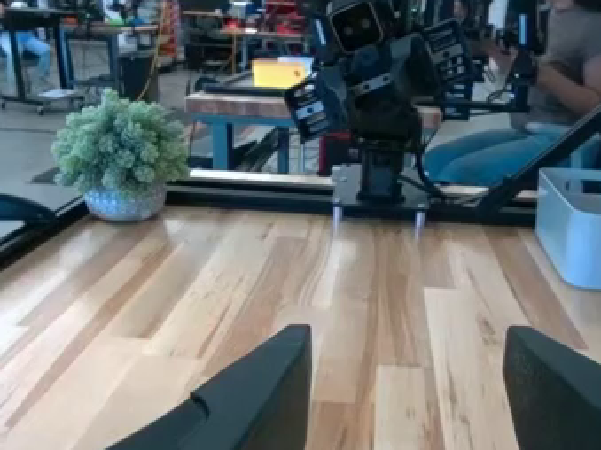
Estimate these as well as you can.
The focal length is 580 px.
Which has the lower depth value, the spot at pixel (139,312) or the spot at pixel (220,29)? The spot at pixel (139,312) is closest.
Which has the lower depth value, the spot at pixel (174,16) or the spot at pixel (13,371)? The spot at pixel (13,371) is closest.
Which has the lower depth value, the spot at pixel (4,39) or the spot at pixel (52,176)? The spot at pixel (52,176) is closest.
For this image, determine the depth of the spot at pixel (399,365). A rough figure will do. The camera is 0.4 meters from the spot at pixel (399,365).
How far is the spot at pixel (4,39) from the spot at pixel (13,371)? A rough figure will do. Just about 5.6 meters.
